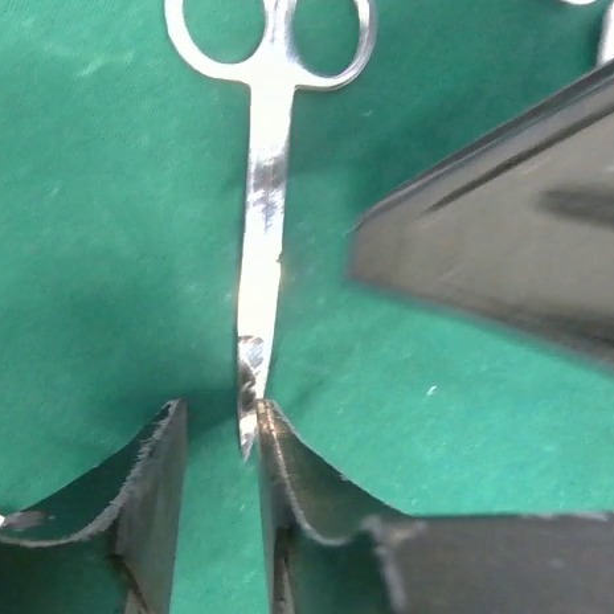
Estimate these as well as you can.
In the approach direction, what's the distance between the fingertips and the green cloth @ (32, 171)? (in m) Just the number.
0.023
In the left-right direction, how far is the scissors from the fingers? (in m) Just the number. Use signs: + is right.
0.014
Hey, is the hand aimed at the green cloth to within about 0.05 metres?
no
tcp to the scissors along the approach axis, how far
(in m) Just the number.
0.049
